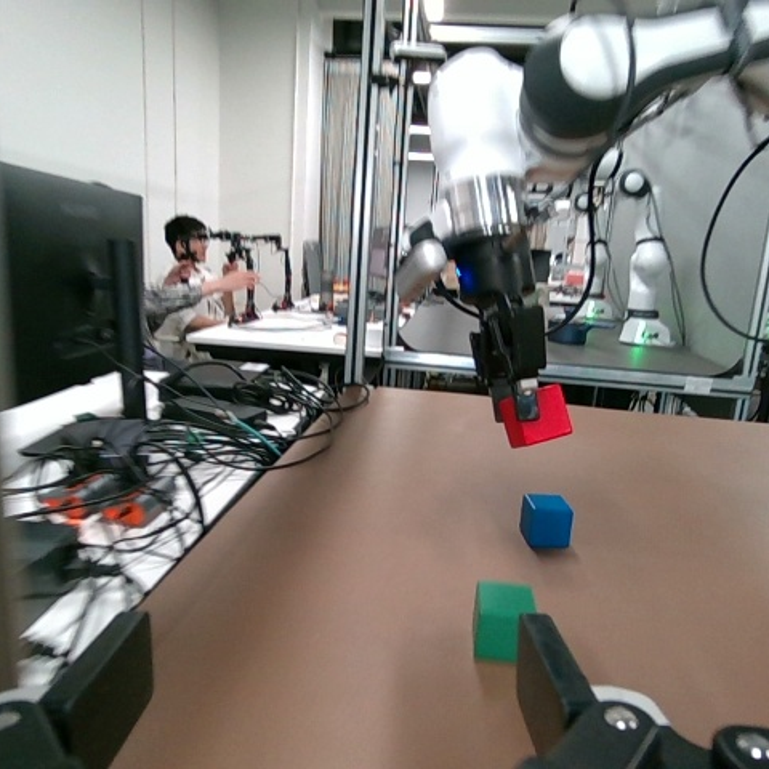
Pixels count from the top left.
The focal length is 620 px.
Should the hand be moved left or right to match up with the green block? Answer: Right
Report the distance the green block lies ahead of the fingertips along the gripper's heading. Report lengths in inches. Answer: Approximately 14.2 inches
